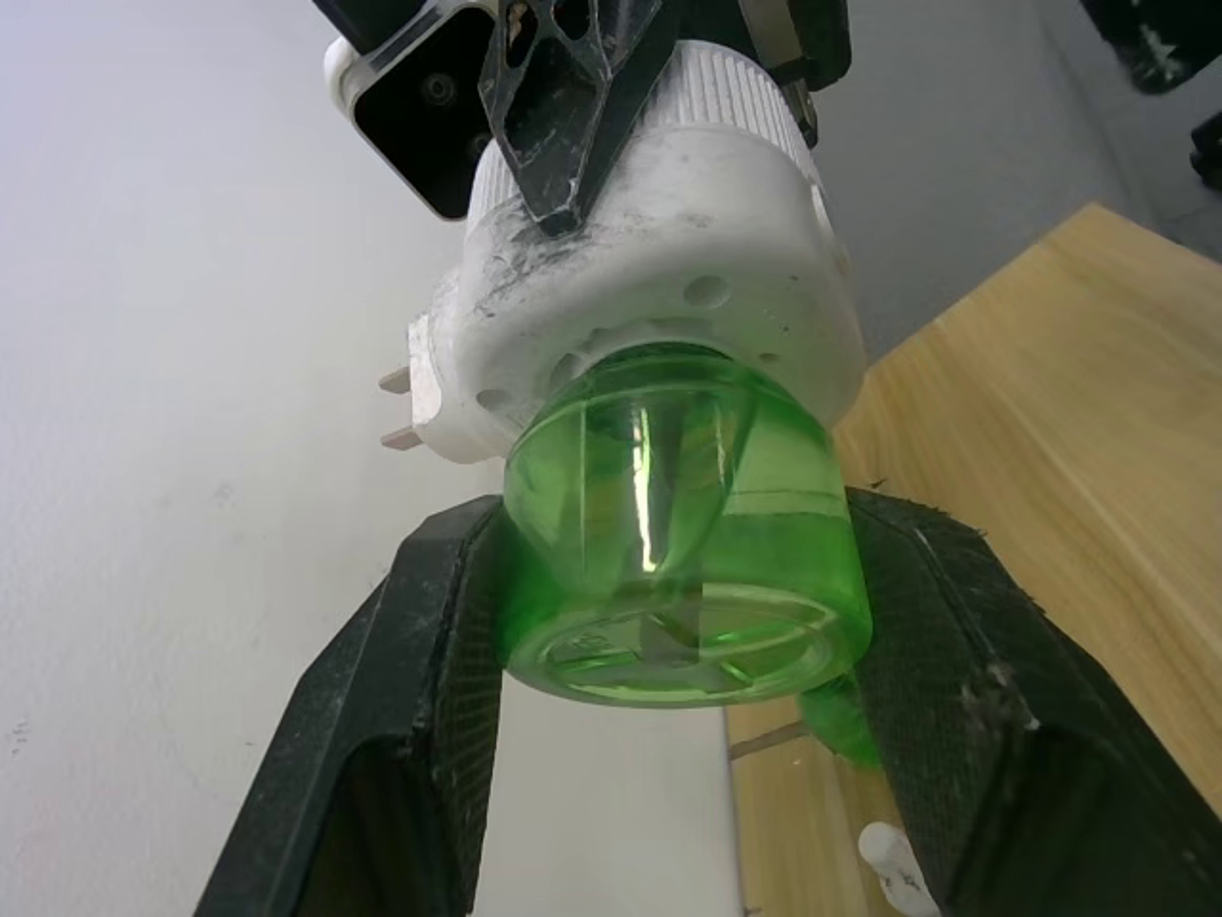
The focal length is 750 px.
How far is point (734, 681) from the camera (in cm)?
9.4
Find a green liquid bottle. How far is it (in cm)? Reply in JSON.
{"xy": [686, 530], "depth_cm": 7.3}
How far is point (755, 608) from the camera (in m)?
0.074
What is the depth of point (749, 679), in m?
0.093
